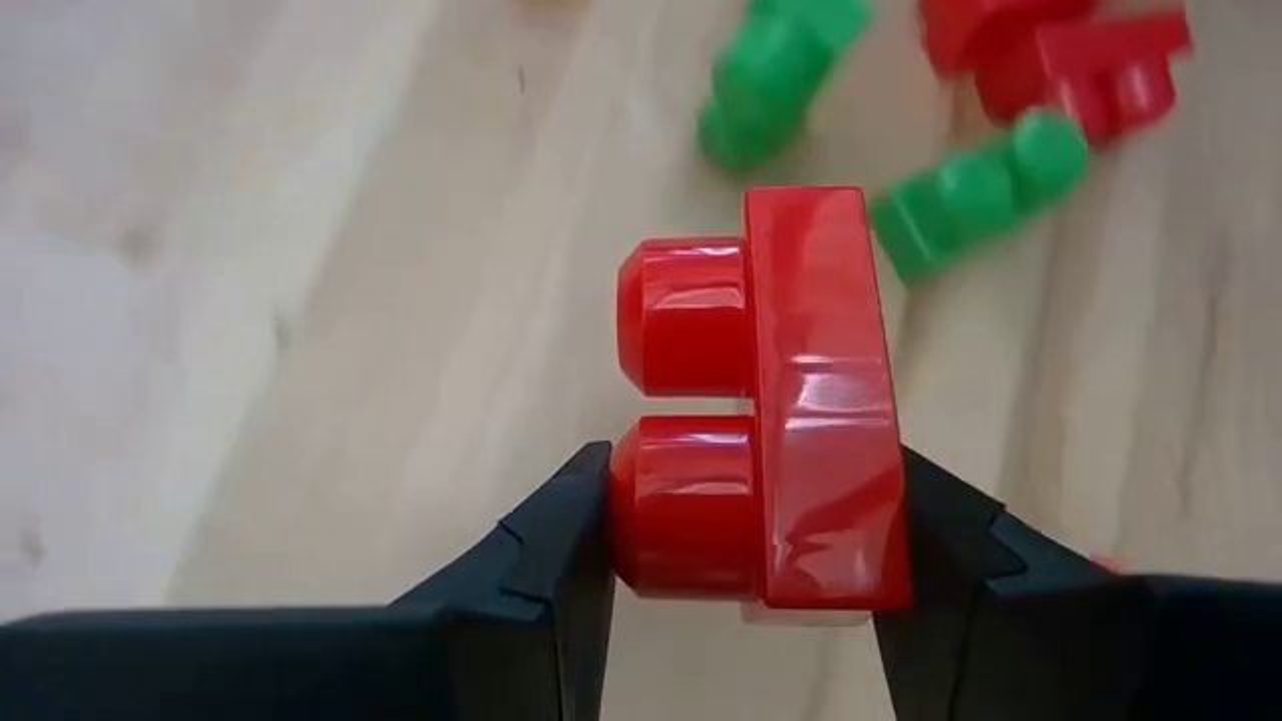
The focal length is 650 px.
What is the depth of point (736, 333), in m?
0.090
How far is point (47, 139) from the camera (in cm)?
19.6
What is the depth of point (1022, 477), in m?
0.226
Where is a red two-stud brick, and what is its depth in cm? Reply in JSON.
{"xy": [772, 403], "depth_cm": 8.2}
